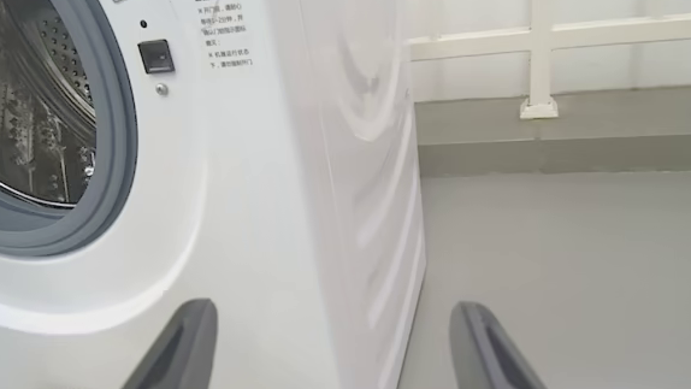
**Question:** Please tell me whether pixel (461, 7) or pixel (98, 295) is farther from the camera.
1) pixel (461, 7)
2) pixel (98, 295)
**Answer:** 1

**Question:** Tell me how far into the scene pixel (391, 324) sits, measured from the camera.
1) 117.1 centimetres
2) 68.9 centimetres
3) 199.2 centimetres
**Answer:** 2

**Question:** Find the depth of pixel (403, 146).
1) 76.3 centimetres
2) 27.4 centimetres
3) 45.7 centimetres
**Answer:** 1

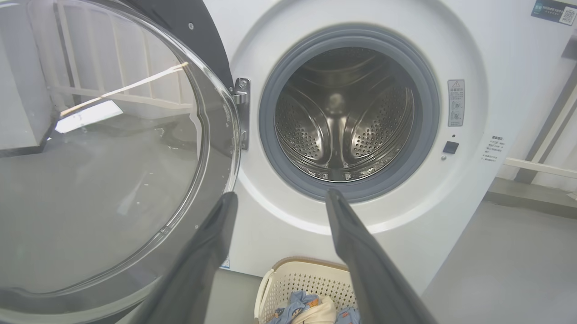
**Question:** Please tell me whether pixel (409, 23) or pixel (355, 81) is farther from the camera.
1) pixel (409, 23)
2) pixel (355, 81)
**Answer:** 2

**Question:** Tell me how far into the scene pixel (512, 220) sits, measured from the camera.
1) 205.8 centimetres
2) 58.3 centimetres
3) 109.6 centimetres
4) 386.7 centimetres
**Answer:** 3

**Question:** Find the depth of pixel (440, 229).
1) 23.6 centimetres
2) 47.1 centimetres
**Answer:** 2

